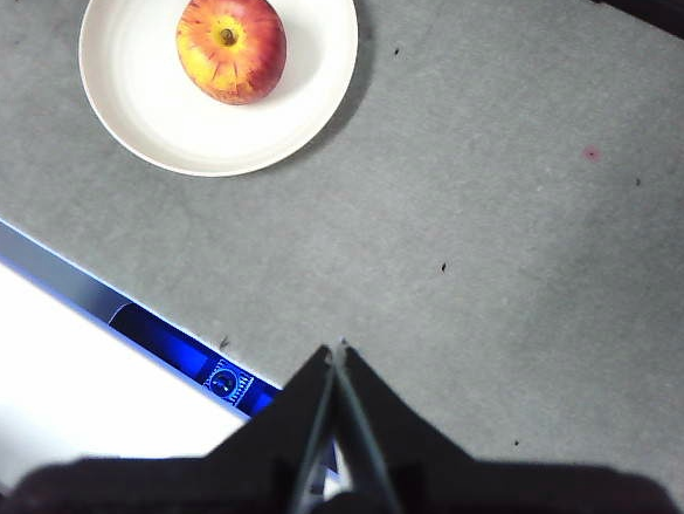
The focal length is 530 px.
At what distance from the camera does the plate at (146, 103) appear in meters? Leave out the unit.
0.391
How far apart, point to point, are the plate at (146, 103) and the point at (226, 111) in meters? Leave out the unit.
0.059
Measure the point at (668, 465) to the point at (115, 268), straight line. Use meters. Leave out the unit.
0.395
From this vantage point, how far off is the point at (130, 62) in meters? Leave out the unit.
0.396
